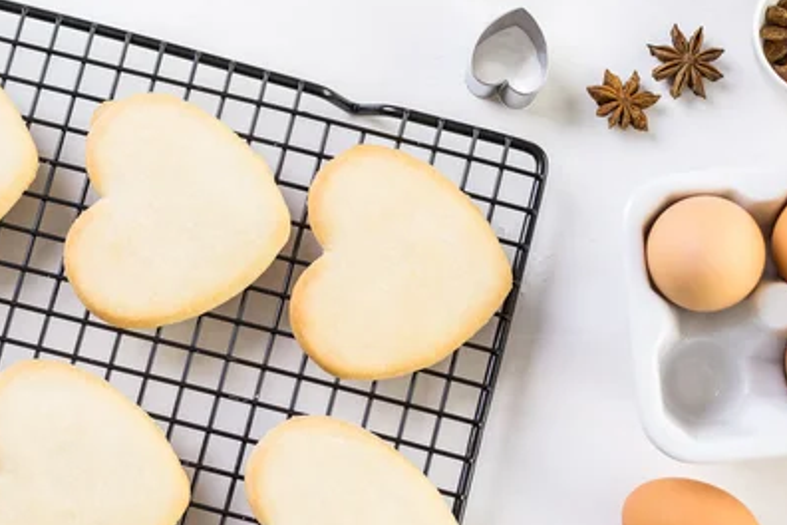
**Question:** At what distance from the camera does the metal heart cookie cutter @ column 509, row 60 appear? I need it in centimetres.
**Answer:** 75.9 centimetres

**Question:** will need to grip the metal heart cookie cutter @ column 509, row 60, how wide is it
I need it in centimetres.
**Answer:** 3.1 centimetres

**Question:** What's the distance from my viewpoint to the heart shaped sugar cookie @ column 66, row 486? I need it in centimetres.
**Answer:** 69.9 centimetres

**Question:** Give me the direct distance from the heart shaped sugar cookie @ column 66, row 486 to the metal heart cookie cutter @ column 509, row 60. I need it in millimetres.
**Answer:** 246 millimetres

